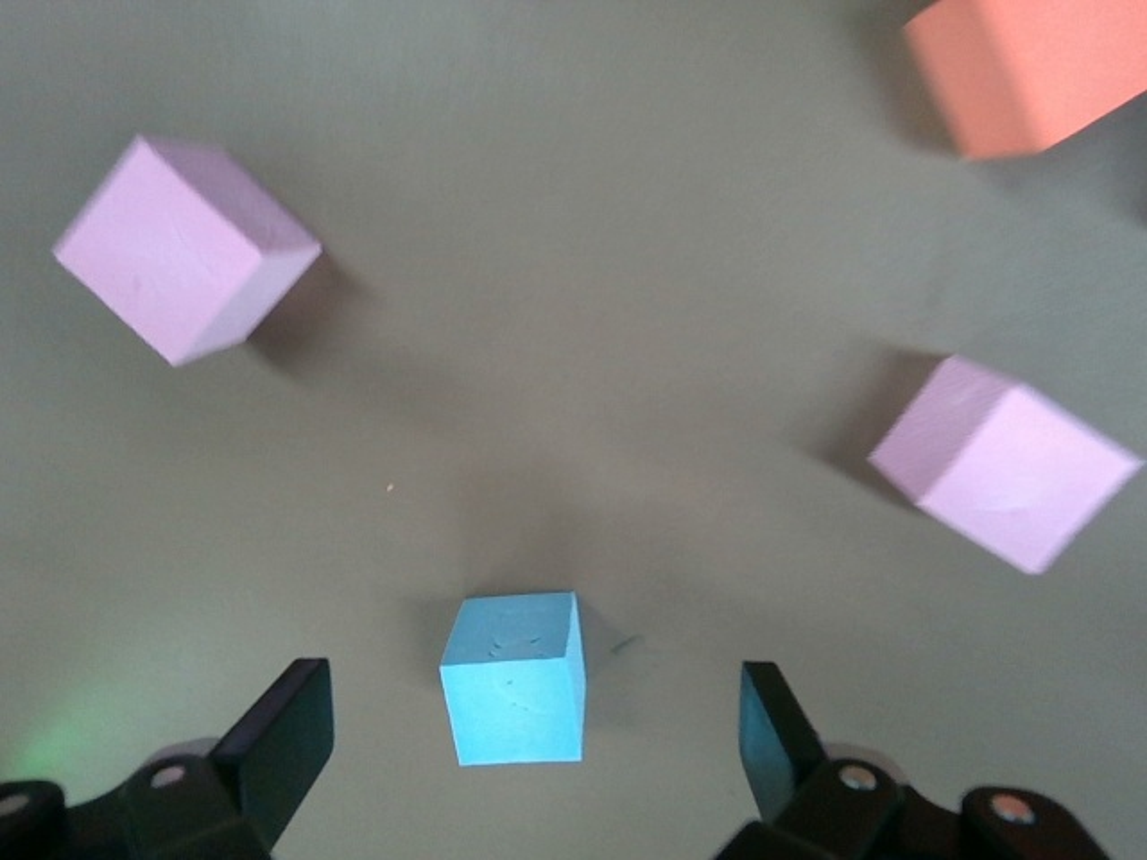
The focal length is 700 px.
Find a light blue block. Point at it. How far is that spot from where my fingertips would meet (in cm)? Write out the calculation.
Where the fingertips would meet: pixel (535, 700), depth ≈ 16.4 cm
Light blue block: pixel (515, 678), depth ≈ 32.3 cm
Ahead = object depth - fingertip depth = 32.3 - 16.4 = 15.9 cm
Right of the fingertips ≈ -1.9 cm
Down from the fingertips ≈ 5.0 cm
Straight-line distance = √(ahead² + right² + down²) = √(15.9² + (-1.9)² + 5.0²) = 16.8 cm
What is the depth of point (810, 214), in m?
0.307
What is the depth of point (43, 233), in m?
0.327
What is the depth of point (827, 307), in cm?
31.9
